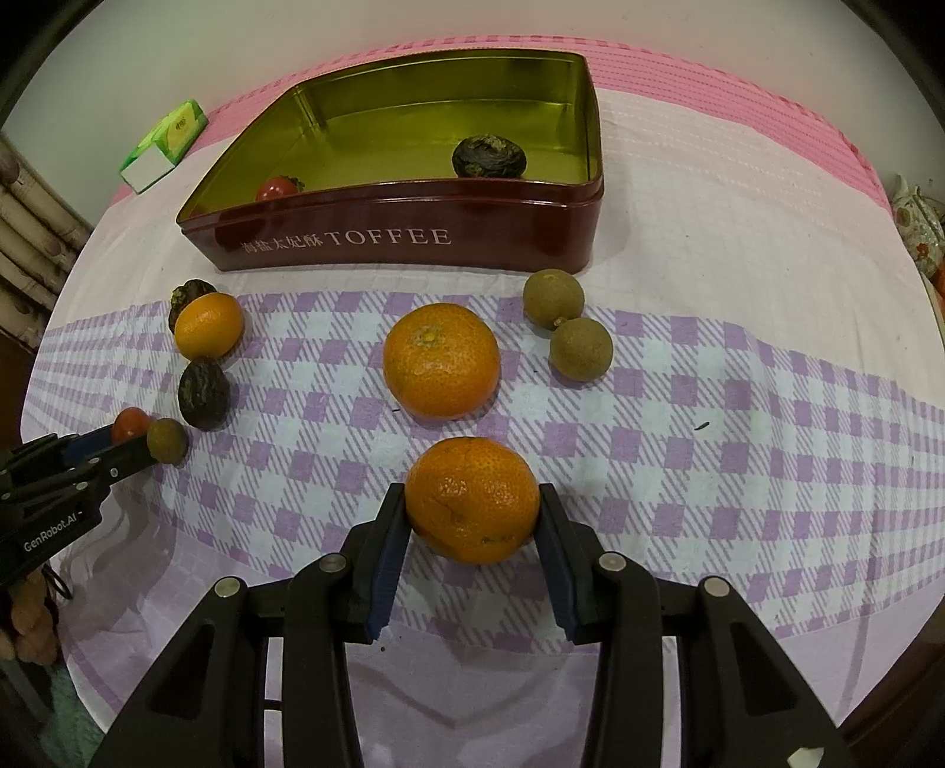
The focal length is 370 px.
> Would the dark wrinkled fruit seen at 490,156 need a longer hook than the orange seen at 471,491 to pull it in to the camera?
yes
> At a constant speed, which of the dark wrinkled fruit seen at 490,156 or the orange seen at 471,491 would the camera reach sooner if heading straight for it?
the orange
